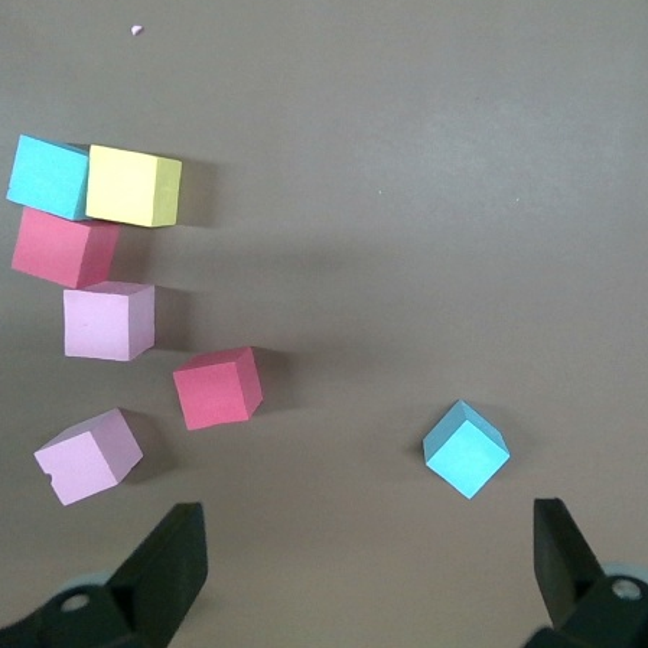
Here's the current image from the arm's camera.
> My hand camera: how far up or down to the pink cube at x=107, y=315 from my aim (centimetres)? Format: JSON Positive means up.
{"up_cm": 0.9}
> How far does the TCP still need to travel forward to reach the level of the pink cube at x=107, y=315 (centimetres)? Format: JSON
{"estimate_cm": 35.2}
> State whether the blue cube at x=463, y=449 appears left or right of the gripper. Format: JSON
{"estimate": "right"}
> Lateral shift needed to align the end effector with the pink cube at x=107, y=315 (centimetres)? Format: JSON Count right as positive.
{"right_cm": -26.1}
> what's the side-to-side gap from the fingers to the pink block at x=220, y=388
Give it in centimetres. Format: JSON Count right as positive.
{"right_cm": -16.2}
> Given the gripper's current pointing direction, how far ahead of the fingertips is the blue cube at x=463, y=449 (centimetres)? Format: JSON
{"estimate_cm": 36.2}
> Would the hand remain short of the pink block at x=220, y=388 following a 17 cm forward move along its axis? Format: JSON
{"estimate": true}
